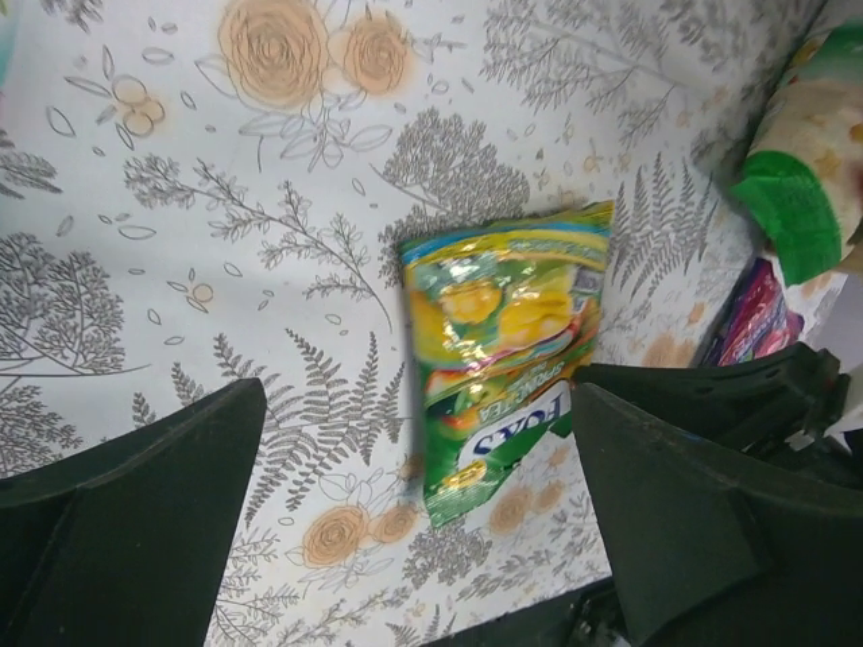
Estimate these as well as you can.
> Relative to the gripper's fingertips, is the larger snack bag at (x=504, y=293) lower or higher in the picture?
Higher
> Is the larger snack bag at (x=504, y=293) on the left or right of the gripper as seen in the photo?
Right
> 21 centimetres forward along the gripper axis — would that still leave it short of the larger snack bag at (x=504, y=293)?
No
